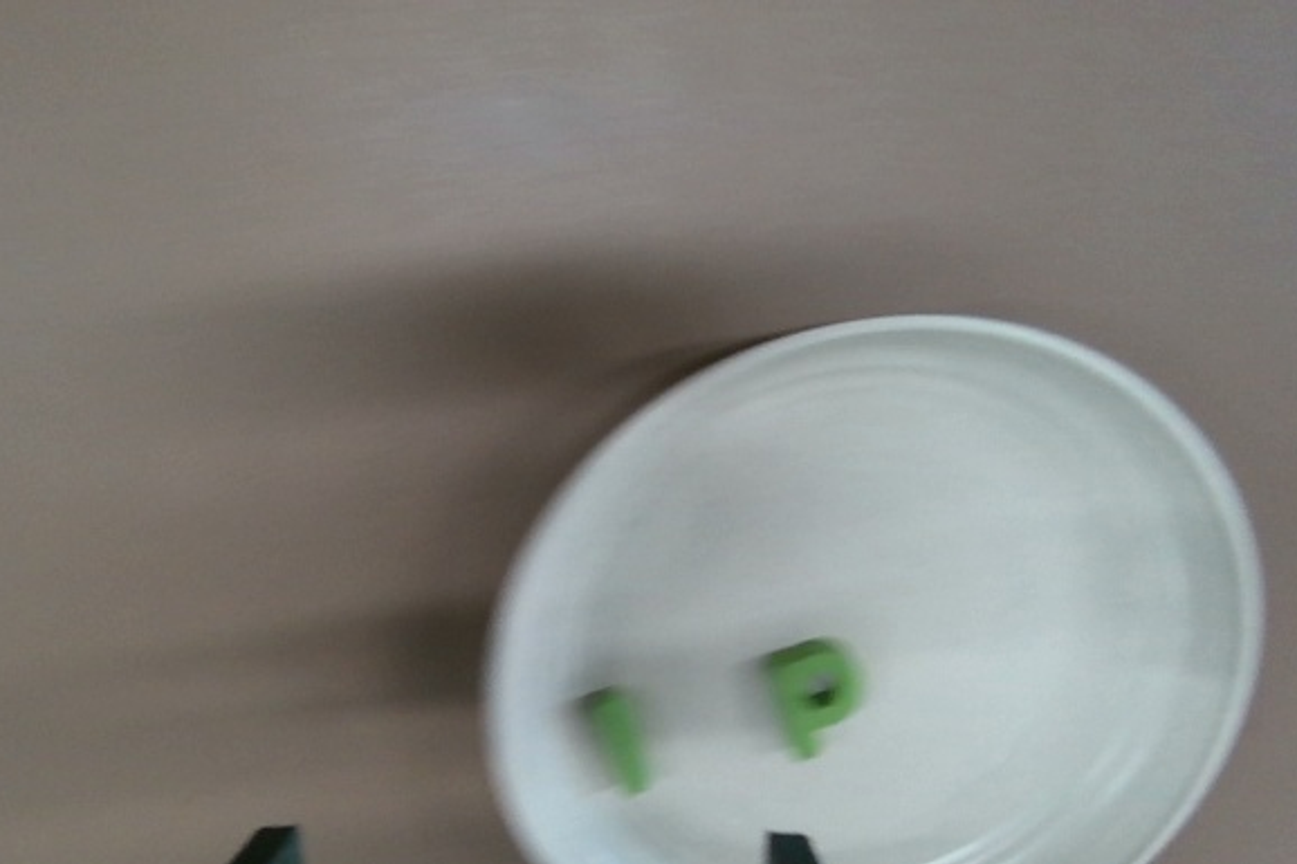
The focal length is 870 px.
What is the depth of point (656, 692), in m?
0.244
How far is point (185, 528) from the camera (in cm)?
23.1
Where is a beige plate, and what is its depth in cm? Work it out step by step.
Pixel: (1040, 515)
Opposite edges: (485, 686), (1262, 615)
Apparent size = sqrt((1262 - 485)^2 + (686 - 615)^2) = 780 px
Actual size: about 19.7 cm
Distance = focal length * actual size / apparent size = 870 * 19.7 / 780 = 22.0 cm
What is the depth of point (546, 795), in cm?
24.0
